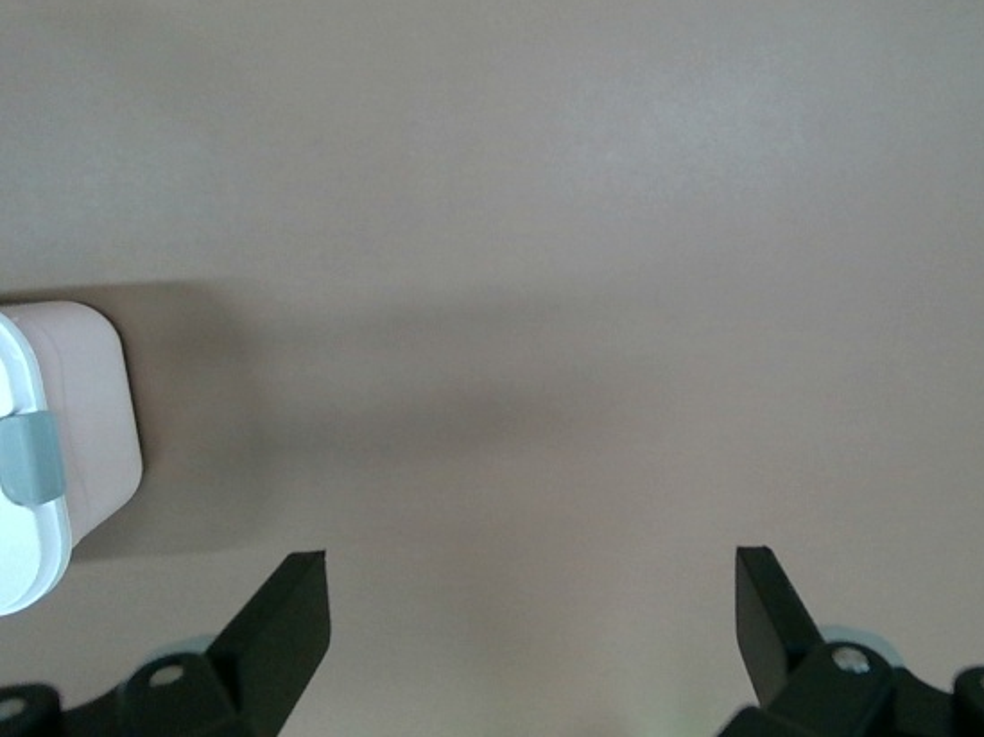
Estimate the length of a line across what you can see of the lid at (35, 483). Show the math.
Actual span: about 17.5 cm
Edges: (35, 363), (35, 601)
Span in pixels = 601 - 363 = 238 px
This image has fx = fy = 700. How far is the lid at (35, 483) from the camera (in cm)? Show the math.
Distance = focal length * actual span / span in pixels = 700 * 17.5 / 238 = 51.5 cm
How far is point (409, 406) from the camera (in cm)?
62.8
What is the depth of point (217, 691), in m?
0.10
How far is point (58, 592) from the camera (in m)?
0.66
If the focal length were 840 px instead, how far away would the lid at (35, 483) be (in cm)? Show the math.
Distance = focal length * actual span / span in pixels = 840 * 17.5 / 238 = 61.8 cm
